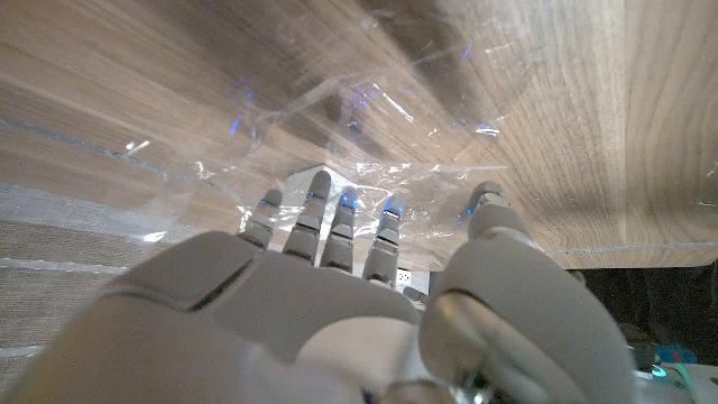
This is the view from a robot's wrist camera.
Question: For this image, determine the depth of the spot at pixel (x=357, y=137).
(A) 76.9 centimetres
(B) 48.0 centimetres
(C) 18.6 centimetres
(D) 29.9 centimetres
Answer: C

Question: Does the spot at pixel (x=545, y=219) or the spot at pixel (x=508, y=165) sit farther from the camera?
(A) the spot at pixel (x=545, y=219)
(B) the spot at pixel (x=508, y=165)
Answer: A

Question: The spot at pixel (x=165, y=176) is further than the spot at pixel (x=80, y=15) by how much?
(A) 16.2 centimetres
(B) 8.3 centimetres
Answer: A

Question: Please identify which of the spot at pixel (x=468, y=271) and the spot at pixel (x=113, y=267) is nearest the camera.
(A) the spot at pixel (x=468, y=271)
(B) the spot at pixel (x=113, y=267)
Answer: A

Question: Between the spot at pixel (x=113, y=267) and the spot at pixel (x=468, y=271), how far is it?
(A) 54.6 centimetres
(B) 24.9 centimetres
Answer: A

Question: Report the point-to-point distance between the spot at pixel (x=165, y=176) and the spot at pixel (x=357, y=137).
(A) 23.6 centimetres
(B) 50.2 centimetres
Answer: A

